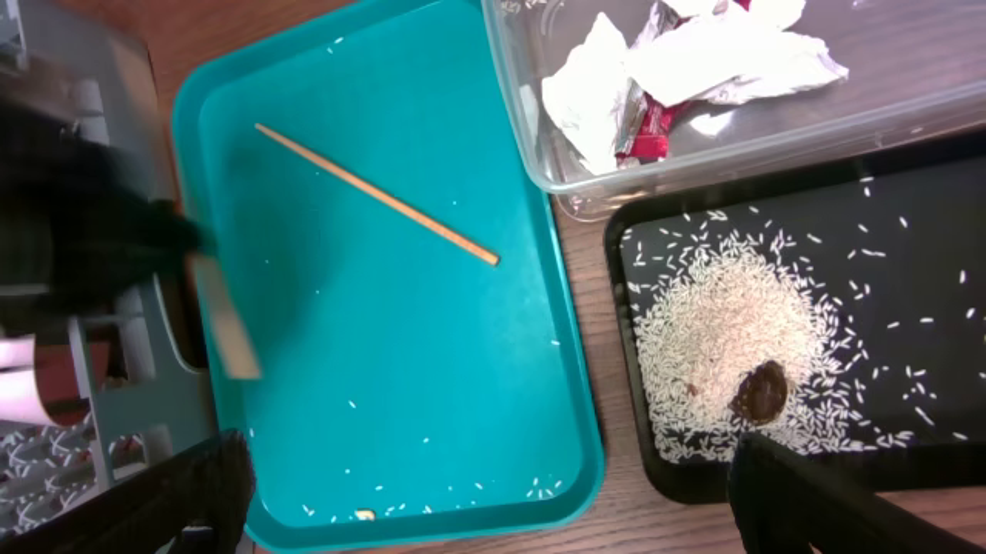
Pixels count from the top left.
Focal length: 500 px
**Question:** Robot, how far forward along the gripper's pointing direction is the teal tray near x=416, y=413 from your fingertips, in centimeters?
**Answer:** 23.2 cm.

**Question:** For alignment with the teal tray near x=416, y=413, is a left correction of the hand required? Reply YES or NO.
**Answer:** YES.

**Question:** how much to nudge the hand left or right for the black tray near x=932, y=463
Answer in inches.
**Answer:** 10.4 in right.

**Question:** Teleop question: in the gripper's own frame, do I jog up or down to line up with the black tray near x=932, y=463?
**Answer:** Down.

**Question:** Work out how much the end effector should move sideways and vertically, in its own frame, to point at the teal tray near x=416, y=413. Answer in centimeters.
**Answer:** 5.7 cm left, then 18.4 cm down.

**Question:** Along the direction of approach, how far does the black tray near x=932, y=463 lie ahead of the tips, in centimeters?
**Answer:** 15.2 cm.

